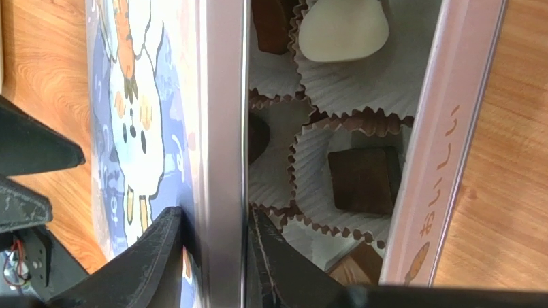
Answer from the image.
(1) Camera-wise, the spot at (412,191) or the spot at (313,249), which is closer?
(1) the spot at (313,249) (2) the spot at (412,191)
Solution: (2)
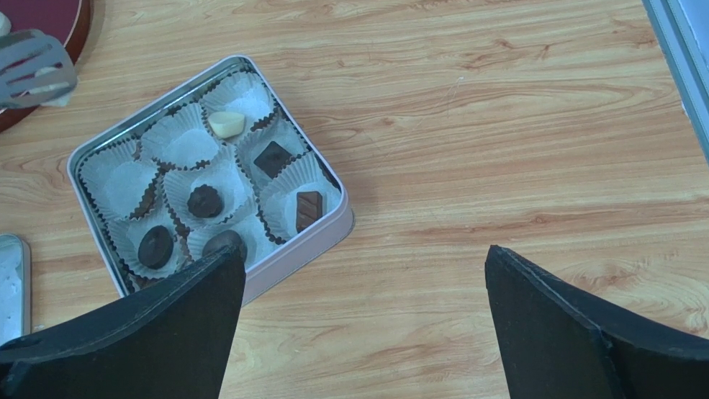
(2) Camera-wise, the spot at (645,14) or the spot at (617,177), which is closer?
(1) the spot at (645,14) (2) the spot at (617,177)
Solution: (2)
